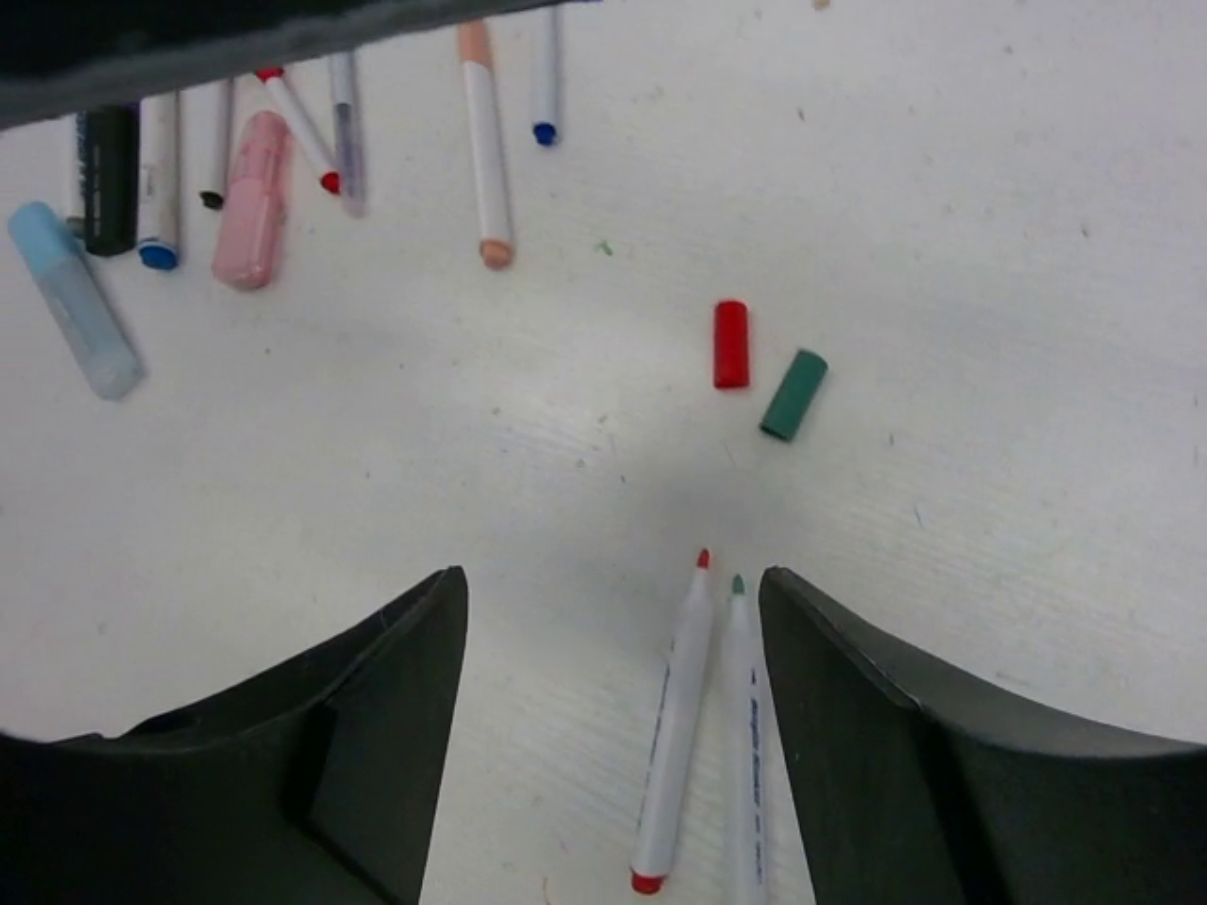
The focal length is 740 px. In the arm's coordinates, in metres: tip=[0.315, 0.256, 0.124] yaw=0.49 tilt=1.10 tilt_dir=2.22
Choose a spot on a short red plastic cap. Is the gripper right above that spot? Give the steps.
Short red plastic cap: at (728, 345)
Going straight down, the gripper lands at: (710, 578)
Error right in the picture ≈ 0.008 m
Error up in the picture ≈ 0.082 m
Picture right, in the arm's axes = (cos(yaw), sin(yaw)) = (cos(0.49), sin(0.49)) = (0.882, 0.471)
Picture up, in the arm's axes = (-sin(yaw), cos(yaw)) = (-0.471, 0.882)
Move = error right * picture right + error up * picture up = 0.008 * (0.882, 0.471) + 0.082 * (-0.471, 0.882) = (-0.032, 0.076) m
Target = tip + move = (0.315, 0.256) + (-0.032, 0.076) = (0.283, 0.332) m
Length of the move = sqrt((-0.032)^2 + 0.076^2) = 0.082 m
Lined up (within 0.02 m)? 0.082 >= 0.02, so no
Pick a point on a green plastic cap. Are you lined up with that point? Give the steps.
Green plastic cap: at (793, 396)
Going straight down, the gripper lands at: (710, 578)
Error right in the picture ≈ 0.030 m
Error up in the picture ≈ 0.061 m
Picture right, in the arm's axes = (cos(yaw), sin(yaw)) = (cos(0.49), sin(0.49)) = (0.882, 0.471)
Picture up, in the arm's axes = (-sin(yaw), cos(yaw)) = (-0.471, 0.882)
Move = error right * picture right + error up * picture up = 0.030 * (0.882, 0.471) + 0.061 * (-0.471, 0.882) = (-0.002, 0.068) m
Target = tip + move = (0.315, 0.256) + (-0.002, 0.068) = (0.313, 0.324) m
Length of the move = sqrt((-0.002)^2 + 0.068^2) = 0.068 m
Lined up (within 0.02 m)? 0.068 >= 0.02, so no
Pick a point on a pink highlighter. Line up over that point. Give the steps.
Pink highlighter: at (251, 198)
Going straight down, the gripper lands at: (710, 578)
Error right in the picture ≈ -0.204 m
Error up in the picture ≈ 0.171 m
Picture right, in the arm's axes = (cos(yaw), sin(yaw)) = (cos(0.49), sin(0.49)) = (0.882, 0.471)
Picture up, in the arm's axes = (-sin(yaw), cos(yaw)) = (-0.471, 0.882)
Move = error right * picture right + error up * picture up = -0.204 * (0.882, 0.471) + 0.171 * (-0.471, 0.882) = (-0.260, 0.055) m
Target = tip + move = (0.315, 0.256) + (-0.260, 0.055) = (0.055, 0.311) m
Length of the move = sqrt((-0.260)^2 + 0.055^2) = 0.266 m
Lined up already (within 0.02 m)? 0.266 >= 0.02, so no
